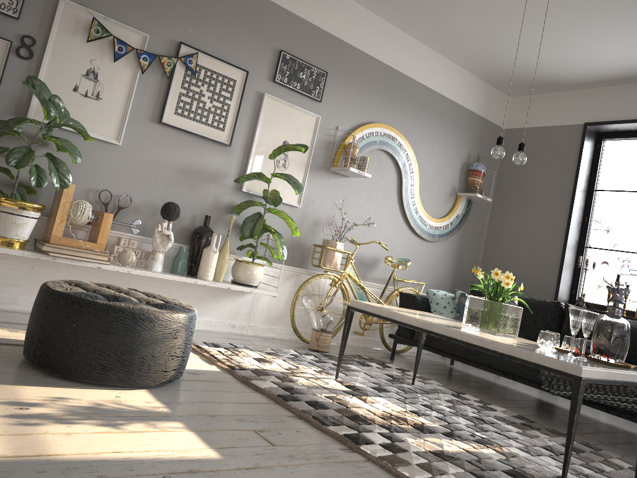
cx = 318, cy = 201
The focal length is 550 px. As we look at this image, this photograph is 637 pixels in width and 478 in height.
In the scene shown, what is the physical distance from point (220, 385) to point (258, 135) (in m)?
2.19

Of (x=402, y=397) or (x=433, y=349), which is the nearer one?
(x=402, y=397)

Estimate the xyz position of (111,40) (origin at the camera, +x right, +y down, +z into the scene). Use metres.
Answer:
(-1.37, -1.06, 3.64)

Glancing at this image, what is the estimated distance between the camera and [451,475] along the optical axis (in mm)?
2042

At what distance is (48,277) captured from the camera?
349 cm

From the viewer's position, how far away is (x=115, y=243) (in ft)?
12.3

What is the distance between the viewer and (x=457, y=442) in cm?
250

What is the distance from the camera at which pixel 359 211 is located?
5.06 metres

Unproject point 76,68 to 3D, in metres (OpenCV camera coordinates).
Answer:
(-1.55, -0.85, 3.52)

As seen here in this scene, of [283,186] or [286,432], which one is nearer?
[286,432]

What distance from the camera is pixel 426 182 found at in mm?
5589

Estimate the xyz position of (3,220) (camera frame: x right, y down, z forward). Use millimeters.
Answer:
(-1755, 104, 3065)

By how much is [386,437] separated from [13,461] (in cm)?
145

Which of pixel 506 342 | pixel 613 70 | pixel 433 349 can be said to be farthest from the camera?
pixel 613 70

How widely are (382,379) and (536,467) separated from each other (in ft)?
4.42

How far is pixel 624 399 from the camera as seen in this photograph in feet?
10.3

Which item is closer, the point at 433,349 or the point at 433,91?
the point at 433,349

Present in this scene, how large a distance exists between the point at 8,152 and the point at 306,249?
2.41m

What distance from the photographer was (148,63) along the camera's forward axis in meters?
3.77

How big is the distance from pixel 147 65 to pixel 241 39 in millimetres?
806

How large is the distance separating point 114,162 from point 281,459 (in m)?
2.48

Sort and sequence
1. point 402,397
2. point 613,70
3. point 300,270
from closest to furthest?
point 402,397 < point 300,270 < point 613,70

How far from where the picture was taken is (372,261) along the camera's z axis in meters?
5.19
